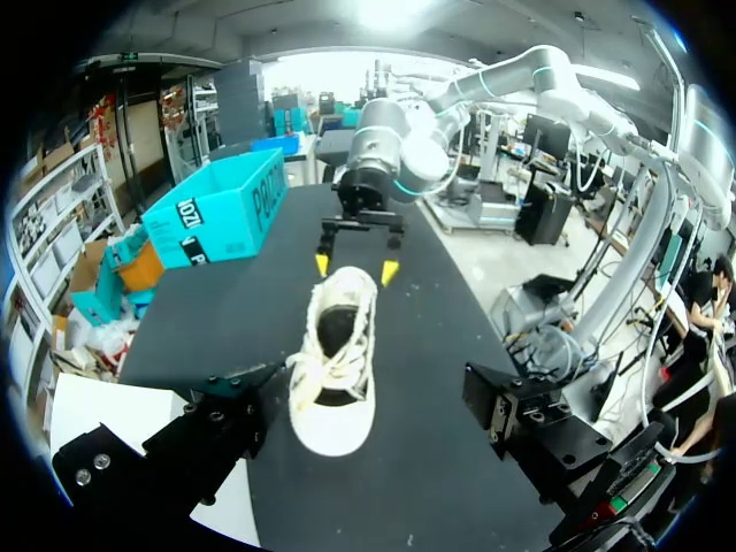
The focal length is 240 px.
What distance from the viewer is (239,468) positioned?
185 millimetres

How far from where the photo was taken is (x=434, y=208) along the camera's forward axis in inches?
88.69

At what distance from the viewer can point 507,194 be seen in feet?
6.691

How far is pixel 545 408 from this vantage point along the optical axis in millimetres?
60

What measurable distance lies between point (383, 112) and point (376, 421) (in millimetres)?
508

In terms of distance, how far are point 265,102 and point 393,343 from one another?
2046mm

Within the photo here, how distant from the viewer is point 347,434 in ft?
0.682

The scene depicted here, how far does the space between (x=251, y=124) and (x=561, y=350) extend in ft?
7.844

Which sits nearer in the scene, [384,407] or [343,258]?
[384,407]

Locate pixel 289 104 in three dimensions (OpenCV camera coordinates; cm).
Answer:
(-75.0, -157.1, 162.1)

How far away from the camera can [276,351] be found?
1.039 ft

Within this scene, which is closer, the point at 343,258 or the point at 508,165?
the point at 343,258

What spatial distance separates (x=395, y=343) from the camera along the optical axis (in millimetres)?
341

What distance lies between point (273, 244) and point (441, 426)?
18.86 inches

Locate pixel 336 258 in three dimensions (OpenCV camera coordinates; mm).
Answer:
(-76, -48, 480)

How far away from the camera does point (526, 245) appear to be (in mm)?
2069

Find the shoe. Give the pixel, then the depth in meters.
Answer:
(335,368), 0.228 meters

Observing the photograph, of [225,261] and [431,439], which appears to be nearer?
[431,439]
